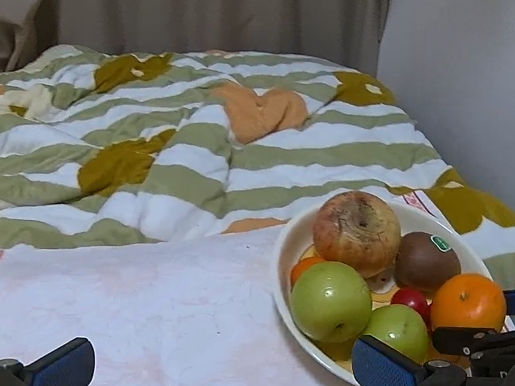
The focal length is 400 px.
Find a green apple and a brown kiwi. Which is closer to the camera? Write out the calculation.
Green apple: pixel (331, 300), depth ≈ 24.6 cm
Brown kiwi: pixel (427, 261), depth ≈ 30.4 cm
Comparison: 24.6 < 30.4
Answer: green apple
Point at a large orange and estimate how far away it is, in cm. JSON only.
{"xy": [469, 300], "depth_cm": 23.7}
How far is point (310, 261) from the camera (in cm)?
30.6
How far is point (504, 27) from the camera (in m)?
0.650
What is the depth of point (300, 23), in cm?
127.8
